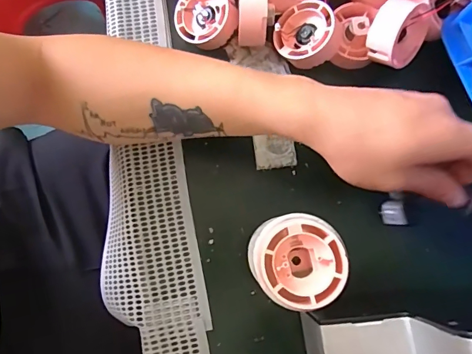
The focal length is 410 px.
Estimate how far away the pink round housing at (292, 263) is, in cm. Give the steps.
Edges: (248, 263), (349, 263)
True size ≈ 6.8 cm
Size in the image = 349 − 248 = 101 px
Distance from the camera = focal length × true size ÷ size in the image = 410 × 6.8 ÷ 101 = 27.6 cm
